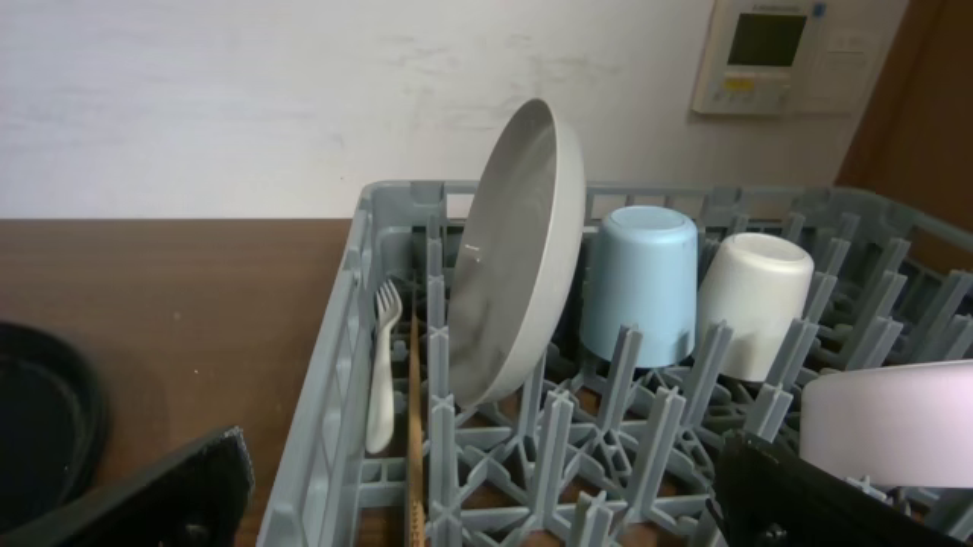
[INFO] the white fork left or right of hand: left
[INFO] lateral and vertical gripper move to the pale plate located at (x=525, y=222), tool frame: 0.026 m to the right, 0.031 m down
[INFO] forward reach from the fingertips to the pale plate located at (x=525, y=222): 0.228 m
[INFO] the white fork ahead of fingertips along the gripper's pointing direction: 0.289 m
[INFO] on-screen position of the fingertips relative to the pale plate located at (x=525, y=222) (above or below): below
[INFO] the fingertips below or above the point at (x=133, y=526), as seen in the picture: above
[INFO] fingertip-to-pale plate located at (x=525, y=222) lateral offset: 0.026 m to the right
